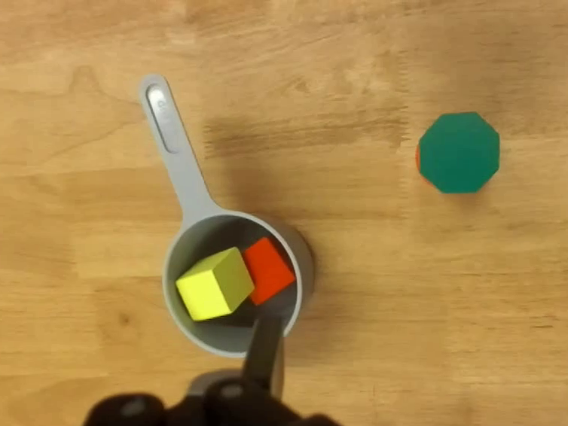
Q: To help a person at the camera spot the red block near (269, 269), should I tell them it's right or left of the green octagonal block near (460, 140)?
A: left
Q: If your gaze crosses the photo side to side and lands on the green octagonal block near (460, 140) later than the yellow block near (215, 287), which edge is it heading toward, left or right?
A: right
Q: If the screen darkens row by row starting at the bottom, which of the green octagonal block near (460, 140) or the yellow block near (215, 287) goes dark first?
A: the yellow block
